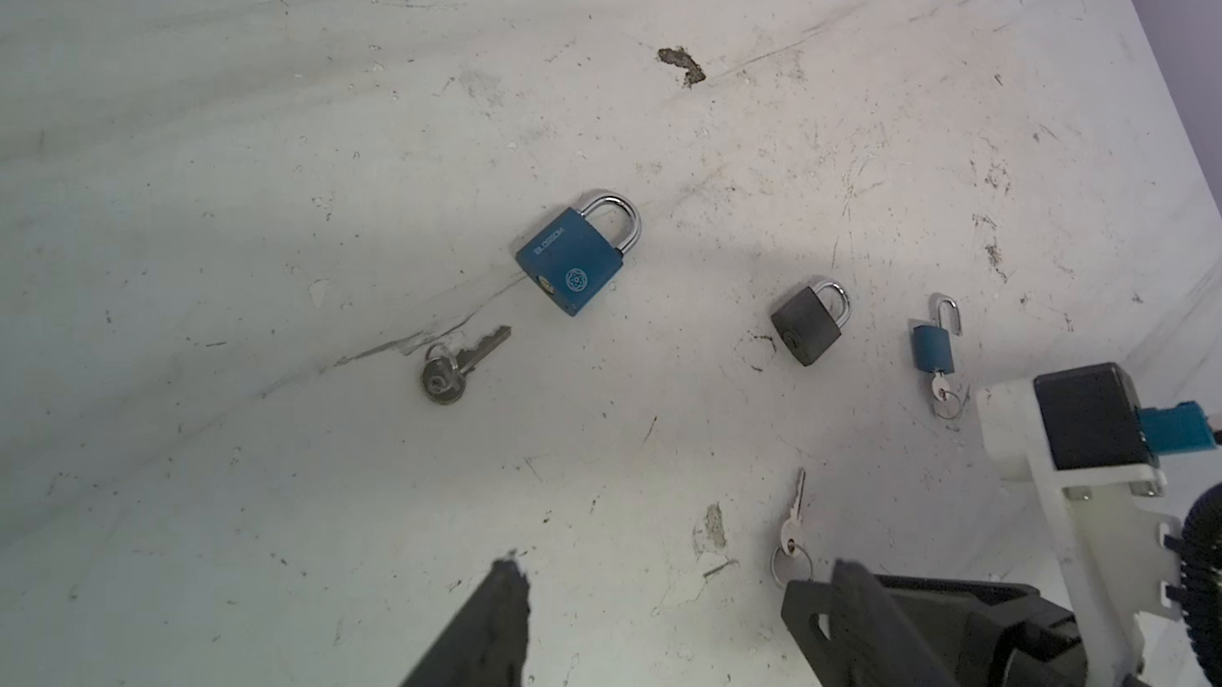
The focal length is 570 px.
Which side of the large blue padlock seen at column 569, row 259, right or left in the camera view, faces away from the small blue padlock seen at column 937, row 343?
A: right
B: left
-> B
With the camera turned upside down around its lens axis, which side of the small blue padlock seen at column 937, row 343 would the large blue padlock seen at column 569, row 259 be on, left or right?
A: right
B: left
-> A
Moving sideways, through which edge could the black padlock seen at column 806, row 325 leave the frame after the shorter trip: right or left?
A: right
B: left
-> A
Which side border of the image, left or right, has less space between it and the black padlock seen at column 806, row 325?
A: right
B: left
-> A
